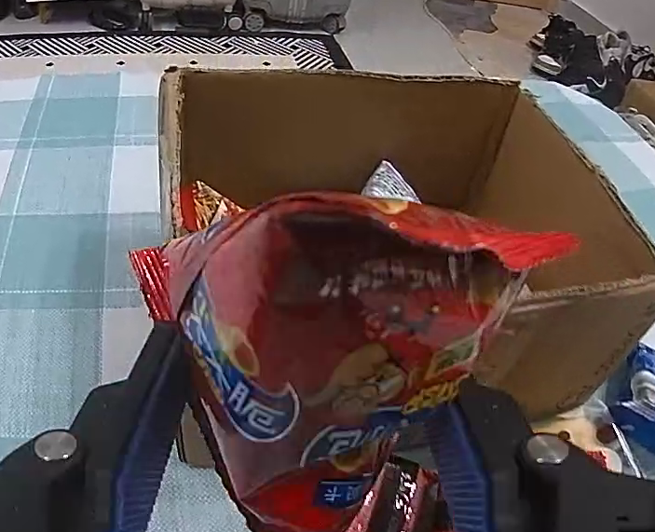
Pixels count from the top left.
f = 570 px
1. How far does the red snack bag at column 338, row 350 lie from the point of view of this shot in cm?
8.4 centimetres.
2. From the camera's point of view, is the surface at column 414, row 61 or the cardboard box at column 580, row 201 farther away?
The surface at column 414, row 61.
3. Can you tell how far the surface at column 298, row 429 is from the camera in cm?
9.3 centimetres.
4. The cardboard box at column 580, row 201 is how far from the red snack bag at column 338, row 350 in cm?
32.1 centimetres.
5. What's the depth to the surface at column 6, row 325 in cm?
35.3 centimetres.
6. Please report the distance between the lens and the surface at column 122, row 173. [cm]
48.8 centimetres.
